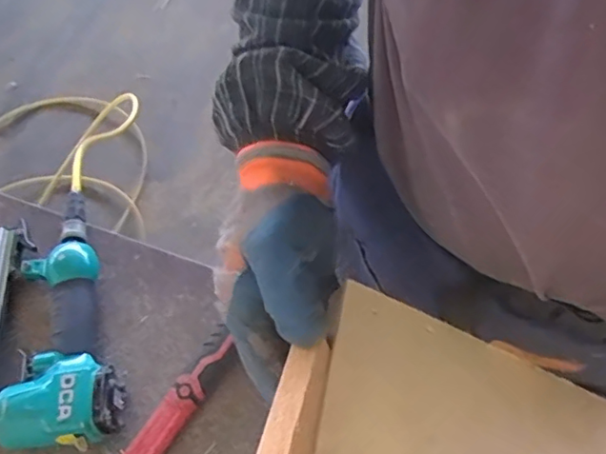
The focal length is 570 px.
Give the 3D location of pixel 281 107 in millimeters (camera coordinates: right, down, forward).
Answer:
(-14, -77, 366)

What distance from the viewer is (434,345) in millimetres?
381

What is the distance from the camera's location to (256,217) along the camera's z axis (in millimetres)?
336

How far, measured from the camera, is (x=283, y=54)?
36.0 centimetres

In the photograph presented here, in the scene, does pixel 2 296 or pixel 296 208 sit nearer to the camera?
pixel 296 208

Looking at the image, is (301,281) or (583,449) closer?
(301,281)

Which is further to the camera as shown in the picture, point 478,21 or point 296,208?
point 296,208

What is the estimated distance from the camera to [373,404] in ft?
1.10

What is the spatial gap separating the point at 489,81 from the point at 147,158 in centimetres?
140.8

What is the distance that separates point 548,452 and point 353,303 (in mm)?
163

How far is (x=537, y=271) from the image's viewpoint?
314 mm

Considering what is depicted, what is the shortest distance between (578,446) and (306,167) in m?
0.27

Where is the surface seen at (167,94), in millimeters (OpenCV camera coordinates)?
(-414, -403, 1727)

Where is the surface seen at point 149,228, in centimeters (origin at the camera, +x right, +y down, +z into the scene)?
(-39.4, 0.5, 144.7)

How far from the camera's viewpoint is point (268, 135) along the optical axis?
1.210 ft

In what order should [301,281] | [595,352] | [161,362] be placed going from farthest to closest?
[161,362] → [595,352] → [301,281]

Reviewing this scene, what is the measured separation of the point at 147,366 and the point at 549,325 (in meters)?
0.36

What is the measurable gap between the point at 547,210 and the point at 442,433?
151 millimetres

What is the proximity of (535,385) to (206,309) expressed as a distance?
1.024 feet

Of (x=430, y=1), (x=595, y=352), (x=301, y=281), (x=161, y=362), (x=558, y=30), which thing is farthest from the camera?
(x=161, y=362)

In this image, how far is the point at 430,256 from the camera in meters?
0.39

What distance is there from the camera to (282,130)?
0.37 metres

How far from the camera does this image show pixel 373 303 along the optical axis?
375 millimetres
